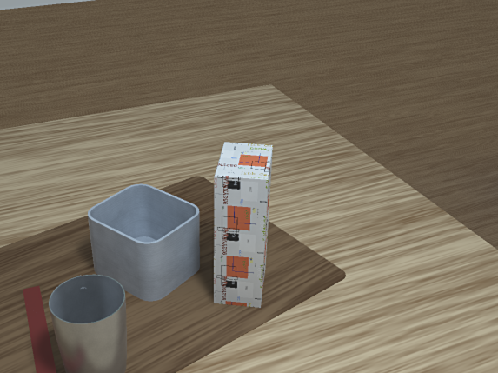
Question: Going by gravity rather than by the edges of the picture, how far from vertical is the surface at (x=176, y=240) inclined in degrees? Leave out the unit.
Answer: 0

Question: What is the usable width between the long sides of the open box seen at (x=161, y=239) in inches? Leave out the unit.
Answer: 3.8

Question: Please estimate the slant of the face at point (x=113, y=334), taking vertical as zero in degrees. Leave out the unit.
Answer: 2

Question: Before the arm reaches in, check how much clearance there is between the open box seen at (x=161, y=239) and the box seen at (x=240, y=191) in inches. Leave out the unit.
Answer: 1.1

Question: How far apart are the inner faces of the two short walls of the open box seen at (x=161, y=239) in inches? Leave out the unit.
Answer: 4.2

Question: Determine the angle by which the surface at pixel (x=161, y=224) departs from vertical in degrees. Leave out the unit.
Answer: 0

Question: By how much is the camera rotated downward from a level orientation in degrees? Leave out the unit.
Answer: 31

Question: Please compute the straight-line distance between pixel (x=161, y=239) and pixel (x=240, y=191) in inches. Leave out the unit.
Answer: 4.6

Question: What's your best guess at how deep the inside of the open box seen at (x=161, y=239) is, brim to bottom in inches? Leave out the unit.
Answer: 3.2

